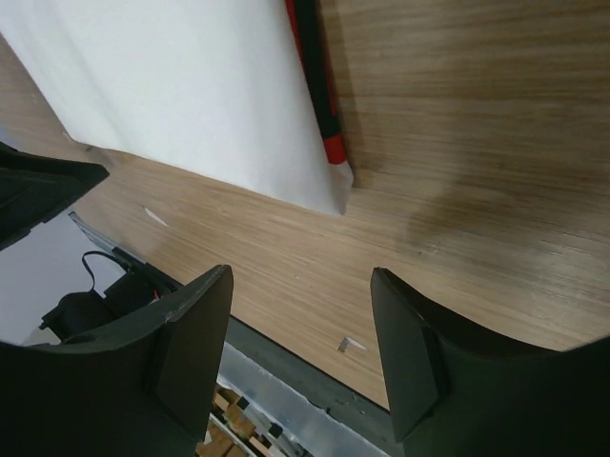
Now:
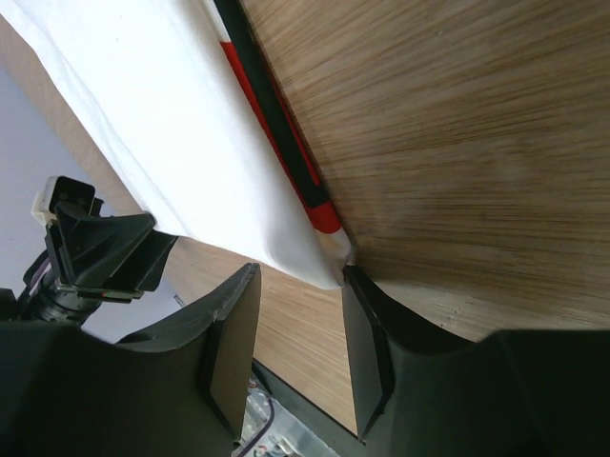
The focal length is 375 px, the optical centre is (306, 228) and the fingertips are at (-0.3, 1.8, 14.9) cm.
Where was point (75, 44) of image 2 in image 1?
out of view
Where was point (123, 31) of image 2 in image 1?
out of view
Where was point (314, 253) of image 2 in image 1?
[326, 186]
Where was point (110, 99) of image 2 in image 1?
out of view
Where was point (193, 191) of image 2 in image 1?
[159, 103]
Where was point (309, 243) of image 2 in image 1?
[322, 176]
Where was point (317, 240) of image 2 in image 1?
[329, 173]
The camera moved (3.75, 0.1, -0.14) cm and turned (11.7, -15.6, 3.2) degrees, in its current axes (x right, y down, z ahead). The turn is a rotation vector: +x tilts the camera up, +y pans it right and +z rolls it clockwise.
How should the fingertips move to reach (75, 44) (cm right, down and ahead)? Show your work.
Match in image 1: out of view, so can't triangulate
Depth by eye ≈ 19.1 cm
Right of the camera ≈ -11.9 cm
Down from the camera ≈ -9.5 cm
Offset = (right, down, depth) - fingertips = (-11.9, -9.5, 19.1) - (-0.3, 1.8, 14.9) = (-11.6, -11.3, 4.2) cm
Between the fingers? no
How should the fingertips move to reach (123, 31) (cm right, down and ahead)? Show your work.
Match in image 1: out of view, so can't triangulate
Depth by eye ≈ 14.3 cm
Right of the camera = (x - centre x) × depth / focal length = (123 - 306) × 14.3 / 375 = -7.0 cm
Down from the camera = (y - centre y) × depth / focal length = (31 - 228) × 14.3 / 375 = -7.5 cm
Offset = (right, down, depth) - fingertips = (-7.0, -7.5, 14.3) - (-0.3, 1.8, 14.9) = (-6.7, -9.3, -0.6) cm
Between the fingers? no
